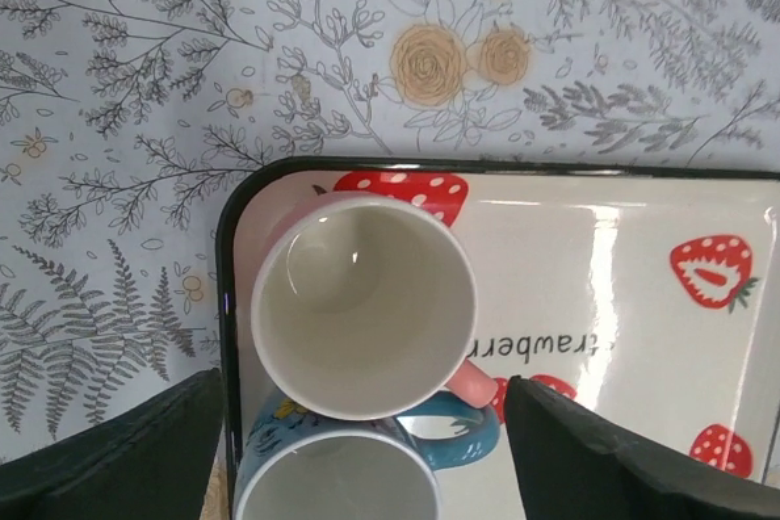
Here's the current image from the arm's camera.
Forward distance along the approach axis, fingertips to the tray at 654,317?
The tray at 654,317 is 143 millimeters ahead.
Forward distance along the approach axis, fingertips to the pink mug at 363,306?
The pink mug at 363,306 is 111 millimeters ahead.
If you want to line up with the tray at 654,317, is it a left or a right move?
Right, as far as I can tell.
